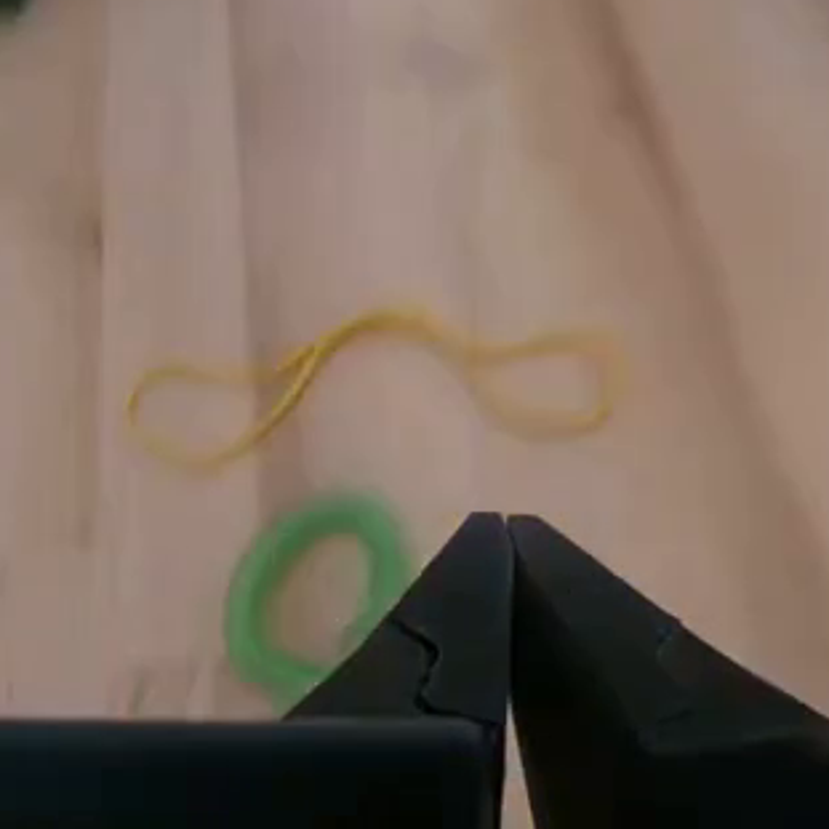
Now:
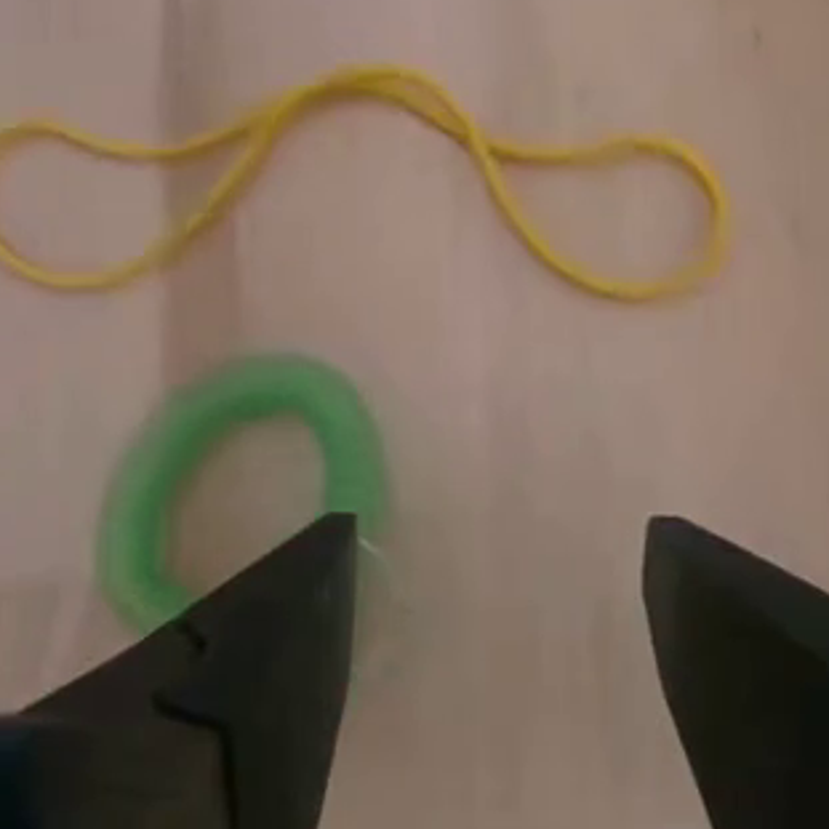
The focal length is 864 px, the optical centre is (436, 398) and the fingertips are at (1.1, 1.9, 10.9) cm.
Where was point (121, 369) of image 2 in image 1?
[231, 513]
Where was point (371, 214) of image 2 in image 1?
[389, 399]
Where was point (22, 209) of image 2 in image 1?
[161, 419]
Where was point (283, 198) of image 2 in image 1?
[331, 395]
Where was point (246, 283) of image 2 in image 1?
[310, 451]
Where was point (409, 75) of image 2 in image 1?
[406, 311]
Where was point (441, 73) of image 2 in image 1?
[427, 305]
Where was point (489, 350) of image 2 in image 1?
[472, 477]
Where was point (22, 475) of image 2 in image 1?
[169, 588]
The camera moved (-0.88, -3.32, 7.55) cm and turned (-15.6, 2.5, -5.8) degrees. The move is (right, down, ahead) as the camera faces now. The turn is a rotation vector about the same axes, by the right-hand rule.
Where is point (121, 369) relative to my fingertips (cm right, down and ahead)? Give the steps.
Same point in image 1: (231, 513)
Lens distortion: small
Without the rotation = (231, 513) rotated by (15.6, -2.5, 5.8) degrees = (191, 253)
Parallax in y = 253 - 369 = -116 px
Pixels from centre = 253 - 398 = -145 px
Depth = (focal length × move down - pixels from centre × move ahead) / parallax = (864 × (-3.32) - (-145) × 7.55) / (-116) = (-2868.48 - (-1094.75)) / (-116) = -1773.73 / (-116) = 15.3 cm
Right of the camera = (x - centre x) × depth / focal length = (121 - 436) × 15.3 / 864 = -5.6 cm
Down from the camera = (y - centre y) × depth / focal length = (369 - 398) × 15.3 / 864 = -0.5 cm
From the fingertips = (right, down, depth) - fingertips = (-5.6, -0.5, 15.3) - (1.1, 1.9, 10.9) = (-6.7, -2.4, 4.4) cm
Would the fingertips close on that exact spot? no
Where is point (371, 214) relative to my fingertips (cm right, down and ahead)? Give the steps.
Same point in image 1: (389, 399)
Lens distortion: small
Without the rotation = (389, 399) rotated by (15.6, -2.5, 5.8) degrees = (361, 151)
Parallax in y = 151 - 214 = -63 px
Pixels from centre = 151 - 398 = -247 px
Depth = (focal length × move down - pixels from centre × move ahead) / parallax = (864 × (-3.32) - (-247) × 7.55) / (-63) = (-2868.48 - (-1864.85)) / (-63) = -1003.63 / (-63) = 15.9 cm
Right of the camera = (x - centre x) × depth / focal length = (371 - 436) × 15.9 / 864 = -1.2 cm
Down from the camera = (y - centre y) × depth / focal length = (214 - 398) × 15.9 / 864 = -3.4 cm
From the fingertips = (right, down, depth) - fingertips = (-1.2, -3.4, 15.9) - (1.1, 1.9, 10.9) = (-2.3, -5.3, 5.0) cm
Would the fingertips close on that exact spot? no
